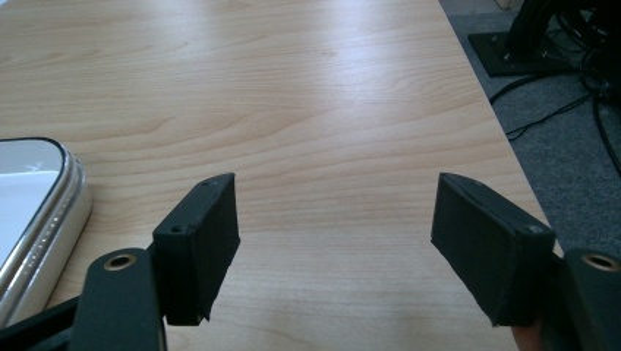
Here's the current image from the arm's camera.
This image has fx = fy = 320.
How far into the scene is the spot at (359, 132), counting from the camera, in centimetres? Just the number.

18.3

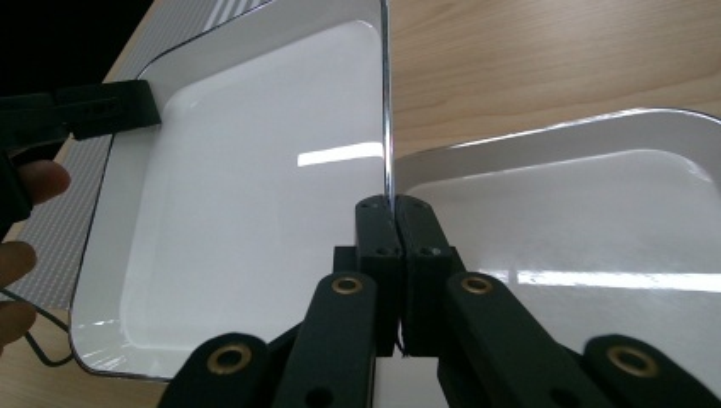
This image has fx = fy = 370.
How far into the scene is the spot at (628, 199), counting from the camera, in centimetres? Just the number.

15.6

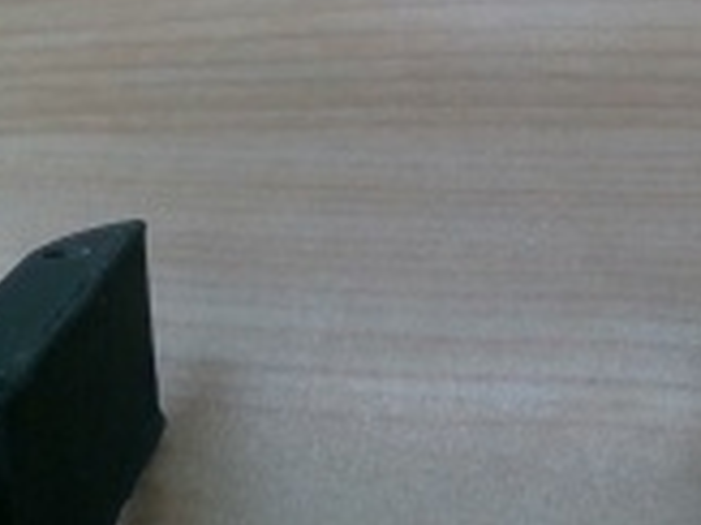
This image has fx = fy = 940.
How far into the scene is the spot at (522, 53), counting from the camera, in centimetres? Just the number.

13.0

